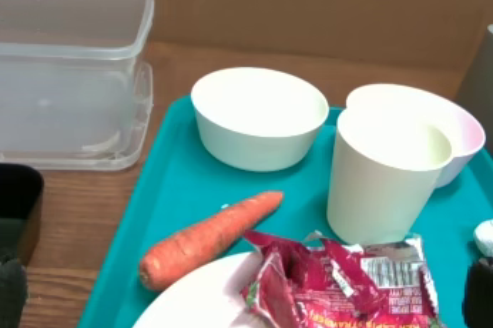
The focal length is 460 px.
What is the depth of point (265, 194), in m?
0.340
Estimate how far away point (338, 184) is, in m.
0.309
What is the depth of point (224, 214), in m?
0.309
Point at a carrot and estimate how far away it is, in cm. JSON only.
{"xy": [185, 251], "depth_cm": 27.1}
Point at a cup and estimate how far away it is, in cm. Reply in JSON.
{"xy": [402, 144], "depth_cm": 33.3}
